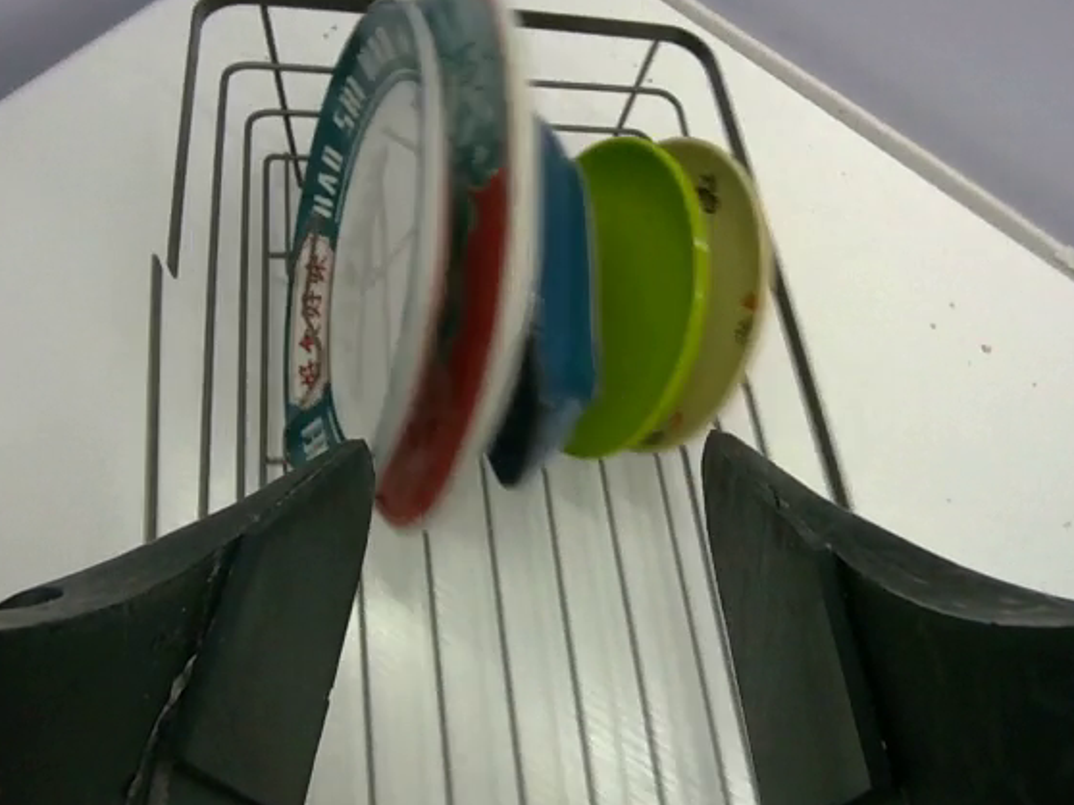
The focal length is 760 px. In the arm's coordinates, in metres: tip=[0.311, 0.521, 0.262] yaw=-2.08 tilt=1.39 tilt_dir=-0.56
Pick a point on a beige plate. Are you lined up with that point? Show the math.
Beige plate: pixel (741, 251)
Where the gripper would land if lowered vertically: (432, 642)
Offset right in the image ≈ 0.096 m
Offset up in the image ≈ 0.123 m
Image right, in the arm's axes = (cos(yaw), sin(yaw)) = (cos(-2.08), sin(-2.08)) = (-0.487, -0.873)
Image up, in the arm's axes = (-sin(yaw), cos(yaw)) = (0.873, -0.487)
Move = offset right · image right + offset up · image up = 0.096 · (-0.487, -0.873) + 0.123 · (0.873, -0.487) = (0.061, -0.144) m
Target = tip + move = (0.311, 0.521) + (0.061, -0.144) = (0.372, 0.377) m
Distance to move = √(0.061² + (-0.144)²) = 0.156 m
Lined up (within 0.02 m)? 0.156 ≥ 0.02, so no
